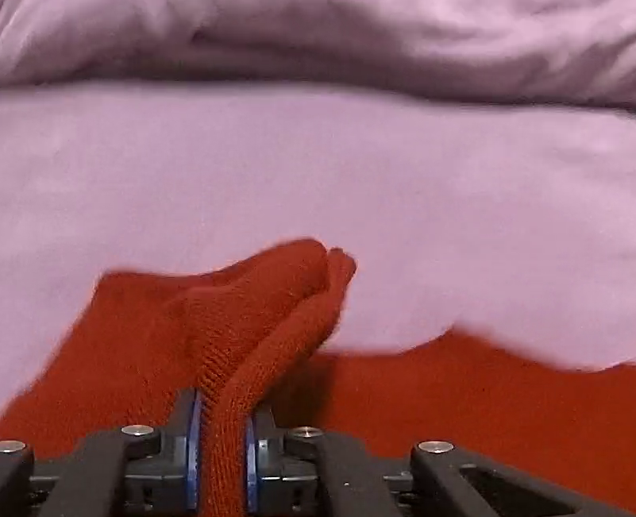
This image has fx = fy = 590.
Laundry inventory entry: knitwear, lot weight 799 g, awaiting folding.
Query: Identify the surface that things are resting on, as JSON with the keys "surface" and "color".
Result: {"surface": "smooth cloth, like a bed sheet", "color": "pale lilac"}
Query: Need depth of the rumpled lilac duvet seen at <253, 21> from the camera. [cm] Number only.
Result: 63.2
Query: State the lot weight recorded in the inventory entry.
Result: 799 g
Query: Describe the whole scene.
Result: A gripper with dark jaws and blue inner pads pinches a fold of red knitted fabric. The rest of the red fabric spreads out to either side over a flat, pale lilac cloth. Rumpled lilac bedding lies across the far side.
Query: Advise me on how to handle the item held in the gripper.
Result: Pinch the soft knit gently and lift it slowly so that the fabric doesn't snag or stretch.
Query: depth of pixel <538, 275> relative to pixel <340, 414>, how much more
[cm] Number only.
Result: 12.9
